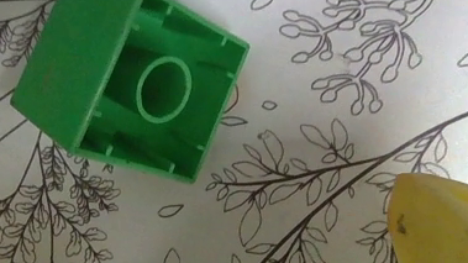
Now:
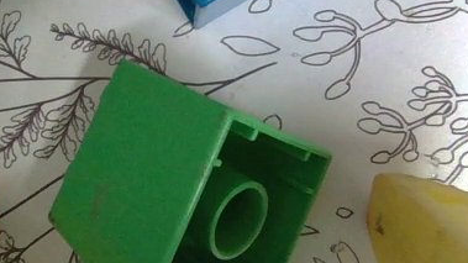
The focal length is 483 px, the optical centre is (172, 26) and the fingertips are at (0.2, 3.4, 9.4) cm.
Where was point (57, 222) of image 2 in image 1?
[16, 102]
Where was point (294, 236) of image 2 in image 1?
[217, 113]
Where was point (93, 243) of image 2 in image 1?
[40, 106]
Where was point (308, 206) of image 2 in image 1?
[229, 88]
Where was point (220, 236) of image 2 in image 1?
[149, 106]
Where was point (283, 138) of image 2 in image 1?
[199, 20]
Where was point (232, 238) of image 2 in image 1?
[159, 108]
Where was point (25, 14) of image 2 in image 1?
out of view
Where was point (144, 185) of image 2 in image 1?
[79, 56]
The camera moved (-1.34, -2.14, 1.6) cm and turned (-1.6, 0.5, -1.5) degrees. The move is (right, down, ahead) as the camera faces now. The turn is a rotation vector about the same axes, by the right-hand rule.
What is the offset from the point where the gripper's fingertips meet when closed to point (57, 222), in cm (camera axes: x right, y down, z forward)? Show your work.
Same point in image 1: (16, 102)
Lens distortion: small
Without the rotation = (16, 102) rotated by (1.6, -0.5, 1.5) degrees = (10, 84)
Shift in y = 84 − 222 = -138 px
Pixels from centre = 84 − 26 = 58 px
Depth = (focal length × move down − pixels from centre × move ahead) ÷ shift = (483 × (-2.14) − 58 × 1.6) ÷ (-138) = (-1033.62 − 92.8) ÷ (-138) = -1126.42 ÷ (-138) = 8.2 cm
Right of the camera = (x − centre x) × depth ÷ focal length = (57 − 172) × 8.2 ÷ 483 = -2.0 cm
Down from the camera = (y − centre y) × depth ÷ focal length = (222 − 26) × 8.2 ÷ 483 = 3.3 cm
From the fingertips = (right, down, depth) − fingertips = (-2.0, 3.3, 8.2) − (0.2, 3.4, 9.4) = (-2.2, -0.1, -1.2) cm
Would the fingertips close on that exact spot? maybe
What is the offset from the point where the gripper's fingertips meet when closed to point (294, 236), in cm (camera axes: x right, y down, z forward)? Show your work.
Same point in image 1: (217, 113)
Lens distortion: small
Without the rotation = (217, 113) rotated by (1.6, -0.5, 1.5) degrees = (210, 100)
Shift in y = 100 − 236 = -136 px
Pixels from centre = 100 − 26 = 74 px
Depth = (focal length × move down − pixels from centre × move ahead) ÷ shift = (483 × (-2.14) − 74 × 1.6) ÷ (-136) = (-1033.62 − 118.4) ÷ (-136) = -1152.02 ÷ (-136) = 8.5 cm
Right of the camera = (x − centre x) × depth ÷ focal length = (294 − 172) × 8.5 ÷ 483 = 2.1 cm
Down from the camera = (y − centre y) × depth ÷ focal length = (236 − 26) × 8.5 ÷ 483 = 3.7 cm
From the fingertips = (right, down, depth) − fingertips = (2.1, 3.7, 8.5) − (0.2, 3.4, 9.4) = (1.9, 0.3, -0.9) cm
Would the fingertips close on that exact spot? yes
